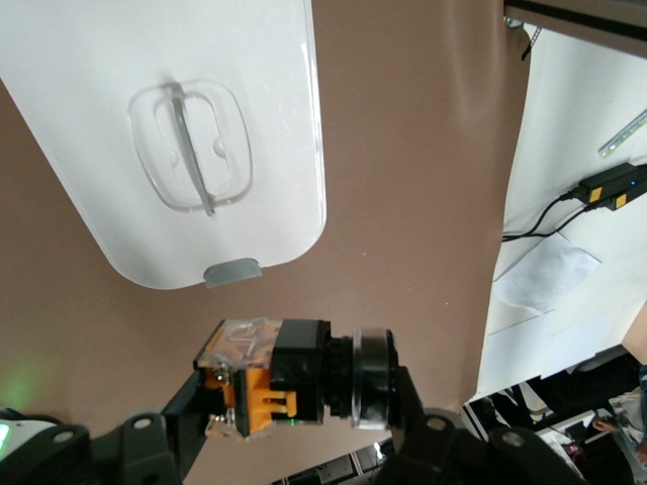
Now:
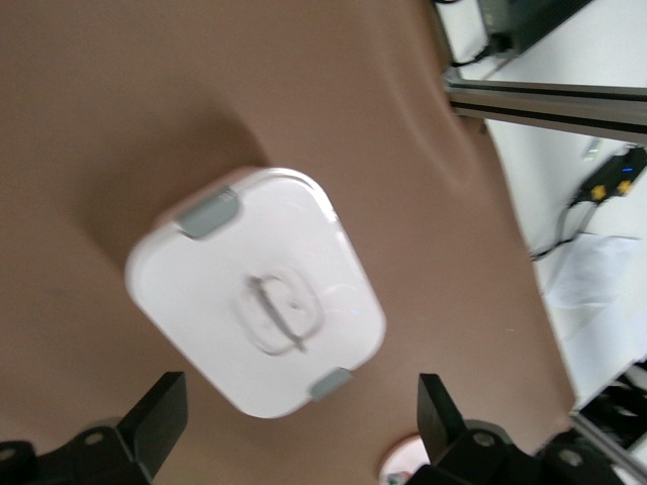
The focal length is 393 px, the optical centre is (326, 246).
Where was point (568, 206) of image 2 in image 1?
[559, 198]
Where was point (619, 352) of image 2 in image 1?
[529, 364]
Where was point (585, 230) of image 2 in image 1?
[561, 231]
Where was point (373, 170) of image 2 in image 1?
[381, 45]
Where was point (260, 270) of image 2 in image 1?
[186, 74]
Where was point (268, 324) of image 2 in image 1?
[175, 161]
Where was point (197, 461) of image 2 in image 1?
[53, 317]
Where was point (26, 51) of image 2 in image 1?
out of view
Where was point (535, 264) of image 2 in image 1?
[502, 245]
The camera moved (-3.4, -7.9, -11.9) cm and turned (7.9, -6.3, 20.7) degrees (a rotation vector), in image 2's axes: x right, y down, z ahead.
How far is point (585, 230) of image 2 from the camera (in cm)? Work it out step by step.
Match in image 1: (561, 231)
Lens distortion: small
Corrected for the turn = (561, 231) rotated by (-7.9, 6.3, -20.7) degrees = (608, 189)
Disparity in y = 189 − 230 = -41 px
Pixels from centre = 189 − 246 = -57 px
Depth = (focal length × move down − pixels from centre × move ahead) ÷ disparity = (393 × (-7.9) − (-57) × (-11.9)) ÷ (-41) = (-3104.7 − 678.3) ÷ (-41) = -3783 ÷ (-41) = 92.3 cm
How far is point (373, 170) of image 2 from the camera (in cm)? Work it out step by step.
Match in image 1: (381, 45)
Lens distortion: small
Corrected for the turn = (381, 45) rotated by (-7.9, 6.3, -20.7) degrees = (358, 93)
Disparity in y = 93 − 170 = -77 px
Pixels from centre = 93 − 246 = -153 px
Depth = (focal length × move down − pixels from centre × move ahead) ÷ disparity = (393 × (-7.9) − (-153) × (-11.9)) ÷ (-77) = (-3104.7 − 1820.7) ÷ (-77) = -4925.4 ÷ (-77) = 64.0 cm
